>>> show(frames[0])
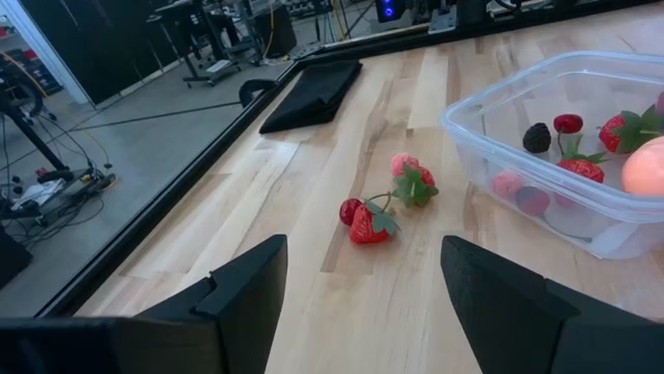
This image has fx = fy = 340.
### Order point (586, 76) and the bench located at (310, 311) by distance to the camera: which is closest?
the bench located at (310, 311)

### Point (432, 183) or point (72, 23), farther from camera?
point (72, 23)

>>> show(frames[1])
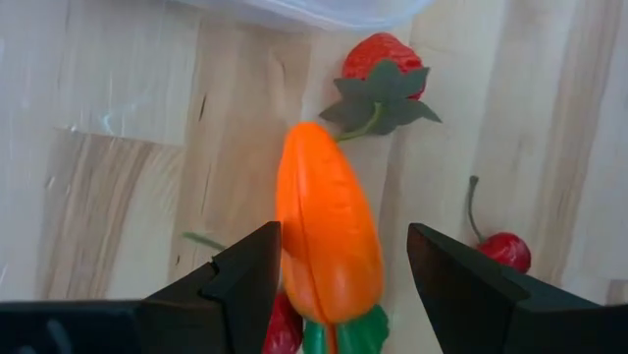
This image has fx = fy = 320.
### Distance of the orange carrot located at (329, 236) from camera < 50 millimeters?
no

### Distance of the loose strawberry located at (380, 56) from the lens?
about 103 millimeters

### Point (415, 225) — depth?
about 103 millimeters

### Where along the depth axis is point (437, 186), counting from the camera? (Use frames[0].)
about 322 millimeters

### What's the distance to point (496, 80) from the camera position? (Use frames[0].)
about 473 millimeters

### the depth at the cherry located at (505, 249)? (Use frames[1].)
about 146 millimeters

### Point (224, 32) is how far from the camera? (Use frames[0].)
about 4433 millimeters

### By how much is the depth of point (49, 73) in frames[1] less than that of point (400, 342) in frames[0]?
113 millimeters

